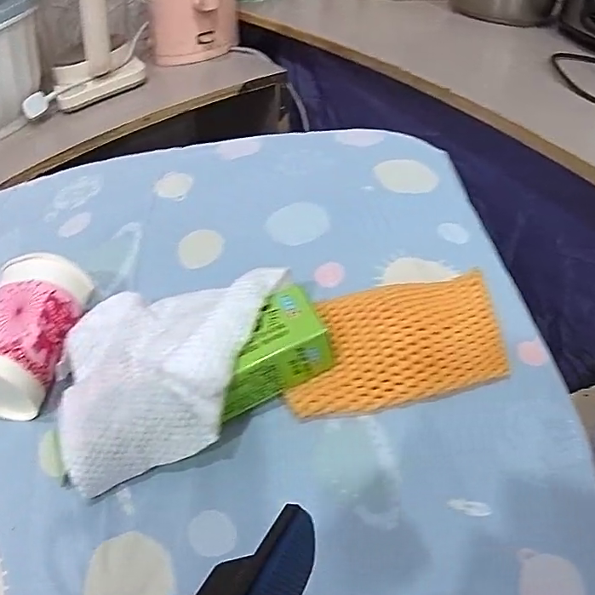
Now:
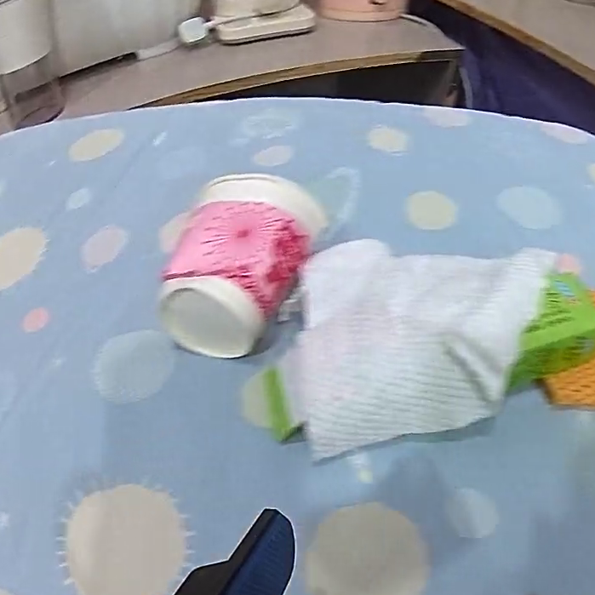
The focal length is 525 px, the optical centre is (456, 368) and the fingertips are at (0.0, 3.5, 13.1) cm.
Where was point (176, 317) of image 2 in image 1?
out of view
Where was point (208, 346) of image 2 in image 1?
[13, 412]
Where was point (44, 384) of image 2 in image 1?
out of view
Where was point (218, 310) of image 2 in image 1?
[2, 382]
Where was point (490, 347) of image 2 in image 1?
[193, 377]
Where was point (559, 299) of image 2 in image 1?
[278, 315]
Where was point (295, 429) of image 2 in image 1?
[65, 475]
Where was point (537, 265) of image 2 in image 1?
[256, 286]
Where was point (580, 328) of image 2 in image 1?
[296, 340]
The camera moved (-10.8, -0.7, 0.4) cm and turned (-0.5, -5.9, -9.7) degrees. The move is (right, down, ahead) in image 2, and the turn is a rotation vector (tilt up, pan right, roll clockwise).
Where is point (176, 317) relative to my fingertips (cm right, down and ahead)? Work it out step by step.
In image 1: out of view, so can't triangulate
Depth ~ 22.4 cm
Right of the camera ~ -13.3 cm
Down from the camera ~ -2.4 cm
From the fingertips = (right, down, depth) - fingertips = (-13.3, -2.4, 22.4) - (0.0, 3.5, 13.1) = (-13.3, -5.9, 9.3) cm
Would closing now pinch that exact spot? no
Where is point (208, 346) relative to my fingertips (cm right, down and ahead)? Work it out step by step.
In image 1: (13, 412)
Lens distortion: too large to triangulate
Depth ~ 24.0 cm
Right of the camera ~ -12.3 cm
Down from the camera ~ -1.1 cm
From the fingertips = (right, down, depth) - fingertips = (-12.3, -1.1, 24.0) - (0.0, 3.5, 13.1) = (-12.3, -4.6, 10.9) cm
Would closing now pinch that exact spot? no
